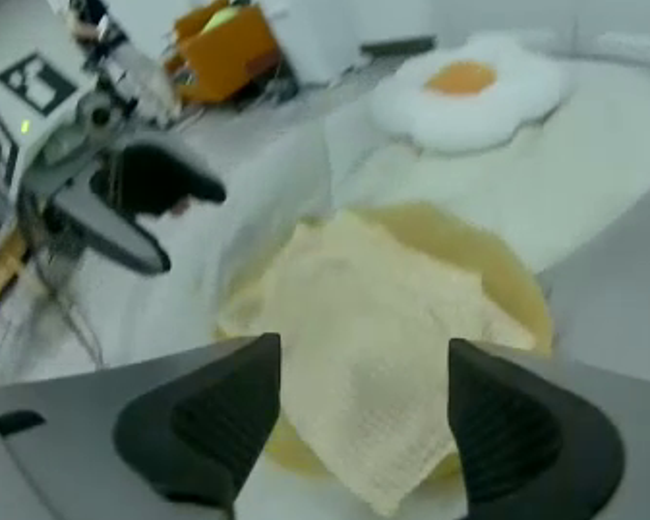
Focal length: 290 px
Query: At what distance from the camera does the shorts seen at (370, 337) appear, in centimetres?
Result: approximately 24 centimetres
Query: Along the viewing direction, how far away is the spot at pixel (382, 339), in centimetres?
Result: approximately 24 centimetres
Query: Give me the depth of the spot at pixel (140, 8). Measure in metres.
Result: approximately 2.25 metres
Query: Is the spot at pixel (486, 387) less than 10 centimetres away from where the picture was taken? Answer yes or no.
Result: yes
